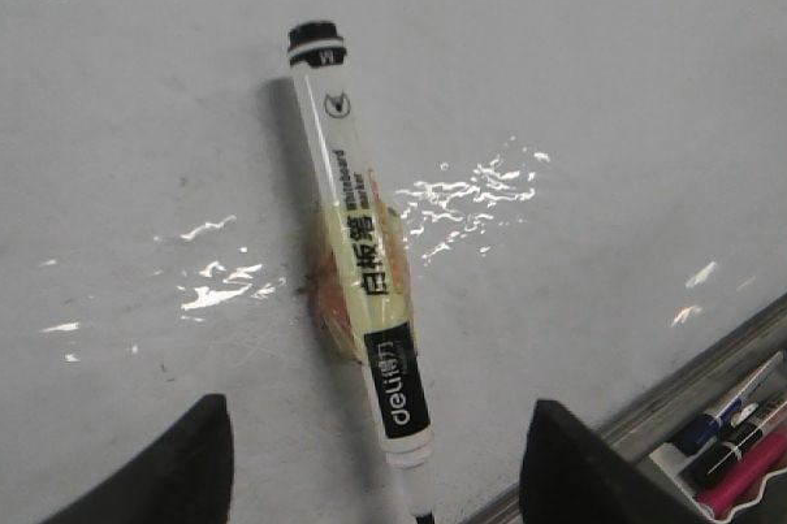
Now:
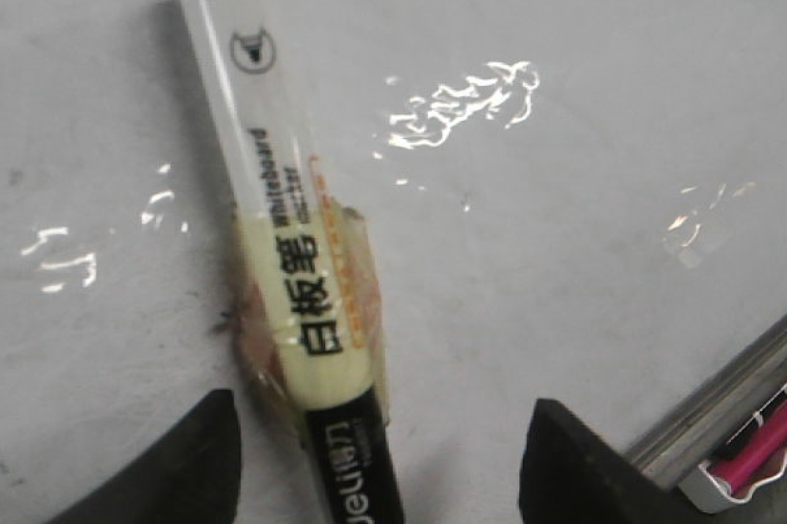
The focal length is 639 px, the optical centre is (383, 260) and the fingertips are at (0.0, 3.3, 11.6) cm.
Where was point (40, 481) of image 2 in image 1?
[184, 381]
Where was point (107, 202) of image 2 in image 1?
[235, 201]
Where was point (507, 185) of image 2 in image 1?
[501, 214]
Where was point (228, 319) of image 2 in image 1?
[306, 284]
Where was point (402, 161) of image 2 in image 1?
[428, 200]
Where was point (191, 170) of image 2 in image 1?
[286, 185]
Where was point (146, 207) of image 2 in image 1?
[258, 206]
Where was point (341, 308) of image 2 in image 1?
[388, 265]
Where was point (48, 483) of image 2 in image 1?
[189, 383]
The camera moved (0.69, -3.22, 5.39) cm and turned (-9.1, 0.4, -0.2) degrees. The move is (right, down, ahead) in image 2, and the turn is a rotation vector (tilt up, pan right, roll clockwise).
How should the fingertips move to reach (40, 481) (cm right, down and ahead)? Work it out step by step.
Match in image 1: (184, 381)
Lens distortion: small
Without the rotation = (184, 381) rotated by (9.1, -0.4, 0.2) degrees = (182, 278)
Shift in y = 278 - 481 = -203 px
Pixels from centre = 278 - 260 = 18 px
Depth = (focal length × move down - pixels from centre × move ahead) / shift = (639 × (-3.22) - 18 × 5.39) / (-203) = (-2057.58 - 97.02) / (-203) = -2154.6 / (-203) = 10.6 cm
Right of the camera = (x - centre x) × depth / focal length = (40 - 383) × 10.6 / 639 = -5.7 cm
Down from the camera = (y - centre y) × depth / focal length = (481 - 260) × 10.6 / 639 = 3.7 cm
Offset = (right, down, depth) - fingertips = (-5.7, 3.7, 10.6) - (0.0, 3.3, 11.6) = (-5.7, 0.4, -1.0) cm
Is that point where the fingertips would close? no
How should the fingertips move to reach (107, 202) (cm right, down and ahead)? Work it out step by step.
Match in image 1: (235, 201)
Lens distortion: small
Without the rotation = (235, 201) rotated by (9.1, -0.4, 0.2) degrees = (226, 95)
Shift in x = 226 - 107 = 119 px
Pixels from centre = 226 - 383 = -157 px
Depth = (focal length × move right - pixels from centre × move ahead) / shift = (639 × 0.69 - (-157) × 5.39) / 119 = (440.91 - (-846.23)) / 119 = 1287.14 / 119 = 10.8 cm
Right of the camera = (x - centre x) × depth / focal length = (107 - 383) × 10.8 / 639 = -4.7 cm
Down from the camera = (y - centre y) × depth / focal length = (202 - 260) × 10.8 / 639 = -1.0 cm
Offset = (right, down, depth) - fingertips = (-4.7, -1.0, 10.8) - (0.0, 3.3, 11.6) = (-4.7, -4.3, -0.8) cm
Is that point where the fingertips would close? no
